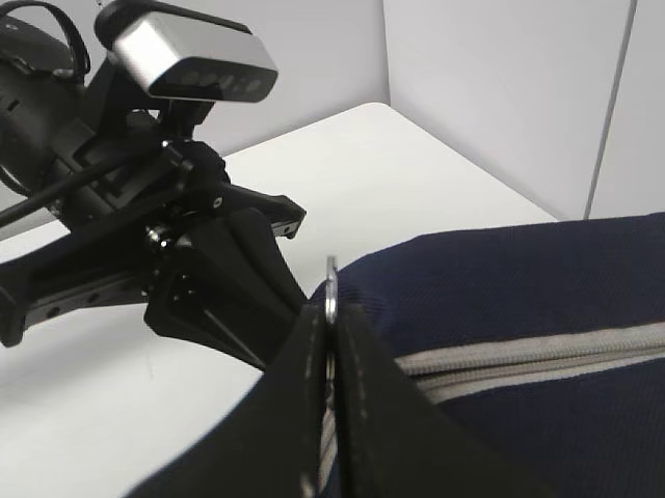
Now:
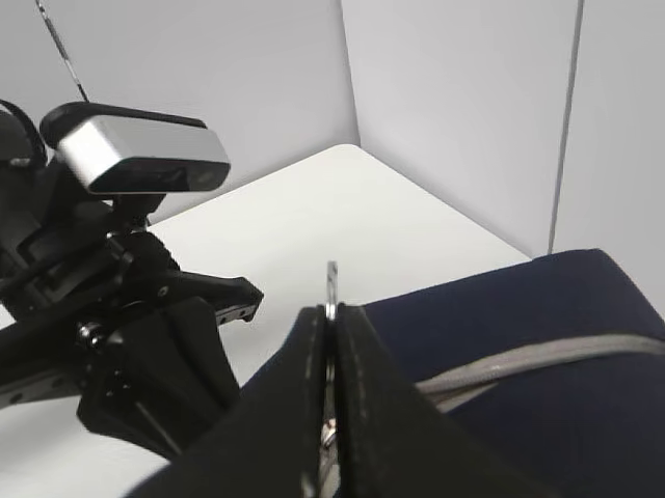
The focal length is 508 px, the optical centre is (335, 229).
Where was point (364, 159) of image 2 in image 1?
[392, 116]
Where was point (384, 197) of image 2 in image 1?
[412, 155]
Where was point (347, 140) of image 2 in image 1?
[377, 98]
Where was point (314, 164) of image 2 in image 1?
[341, 120]
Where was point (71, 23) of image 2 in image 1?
out of view
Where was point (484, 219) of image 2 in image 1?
[513, 180]
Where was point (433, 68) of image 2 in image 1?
[472, 21]
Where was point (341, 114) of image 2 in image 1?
[371, 70]
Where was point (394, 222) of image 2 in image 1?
[420, 180]
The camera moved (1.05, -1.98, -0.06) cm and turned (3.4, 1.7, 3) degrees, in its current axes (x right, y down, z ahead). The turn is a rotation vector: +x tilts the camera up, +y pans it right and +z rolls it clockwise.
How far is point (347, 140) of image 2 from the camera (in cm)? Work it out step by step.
Match in image 1: (377, 98)
Lens distortion: small
Without the rotation = (377, 98) rotated by (-3.4, -1.7, -3) degrees = (355, 128)
Disparity in y = 128 - 140 = -12 px
Pixels from centre = 128 - 229 = -101 px
Depth = (focal length * move down - pixels from centre * move ahead) / disparity = (508 * (-1.98) - (-101) * (-0.06)) / (-12) = (-1005.84 - 6.06) / (-12) = -1011.9 / (-12) = 84.3 cm
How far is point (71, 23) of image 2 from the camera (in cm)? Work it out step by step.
Match in image 1: out of view, so can't triangulate
Depth by eye ≈ 58.3 cm
